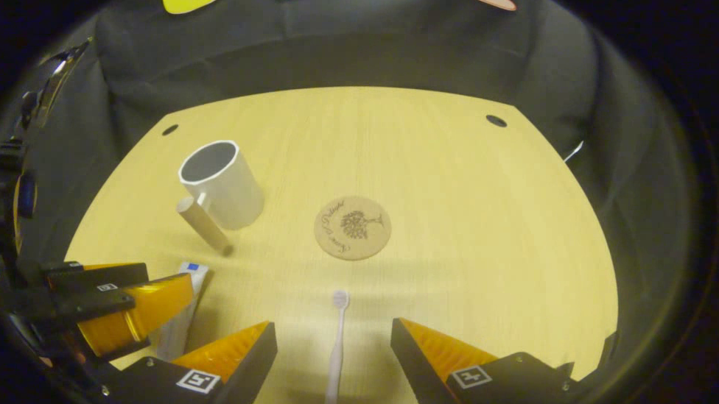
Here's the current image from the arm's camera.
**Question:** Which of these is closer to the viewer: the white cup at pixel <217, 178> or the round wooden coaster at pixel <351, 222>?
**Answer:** The white cup

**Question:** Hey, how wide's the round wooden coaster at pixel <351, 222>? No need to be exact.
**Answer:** 9 centimetres

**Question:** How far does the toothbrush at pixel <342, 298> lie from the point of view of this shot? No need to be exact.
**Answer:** 22 centimetres

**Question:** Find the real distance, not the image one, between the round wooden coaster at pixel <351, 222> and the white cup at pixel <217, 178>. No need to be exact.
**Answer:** 16 centimetres

